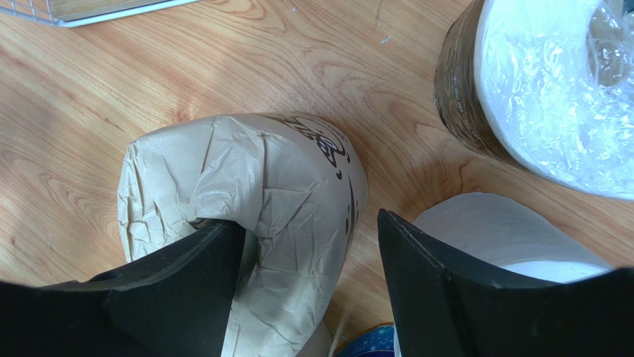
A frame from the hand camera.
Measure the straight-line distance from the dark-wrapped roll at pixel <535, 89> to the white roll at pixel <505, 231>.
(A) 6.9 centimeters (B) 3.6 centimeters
A
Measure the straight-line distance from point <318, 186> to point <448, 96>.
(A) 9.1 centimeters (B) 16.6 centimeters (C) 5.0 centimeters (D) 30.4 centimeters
A
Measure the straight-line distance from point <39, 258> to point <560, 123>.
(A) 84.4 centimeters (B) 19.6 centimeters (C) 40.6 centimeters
C
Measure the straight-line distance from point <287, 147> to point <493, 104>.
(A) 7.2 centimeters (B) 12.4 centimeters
A
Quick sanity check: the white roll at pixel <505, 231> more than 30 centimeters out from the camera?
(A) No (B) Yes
A
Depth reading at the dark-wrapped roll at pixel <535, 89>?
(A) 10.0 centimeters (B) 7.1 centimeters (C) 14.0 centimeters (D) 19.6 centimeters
A
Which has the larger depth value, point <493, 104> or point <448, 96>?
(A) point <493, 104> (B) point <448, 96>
B
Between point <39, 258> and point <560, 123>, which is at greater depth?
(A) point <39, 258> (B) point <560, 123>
A
